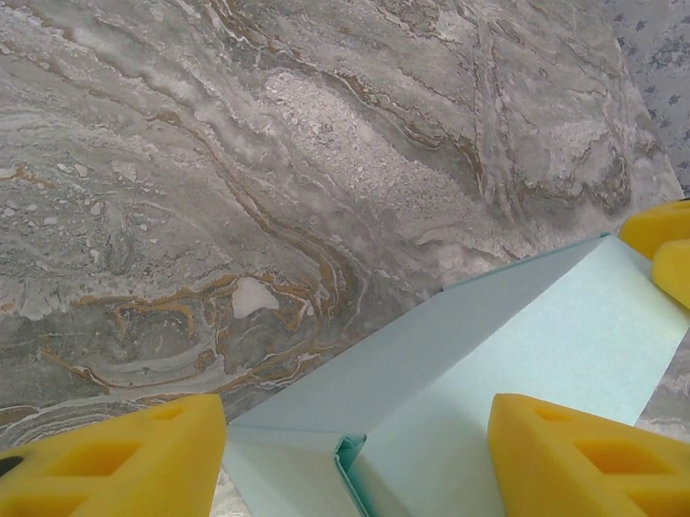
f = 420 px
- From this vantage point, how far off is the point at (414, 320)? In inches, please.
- 7.9 in.
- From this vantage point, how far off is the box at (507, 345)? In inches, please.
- 4.6 in.
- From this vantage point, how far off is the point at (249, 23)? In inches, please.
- 9.2 in.
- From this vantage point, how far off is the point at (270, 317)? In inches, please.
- 7.6 in.
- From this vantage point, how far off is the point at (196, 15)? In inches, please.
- 8.5 in.
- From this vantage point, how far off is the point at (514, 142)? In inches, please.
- 13.6 in.
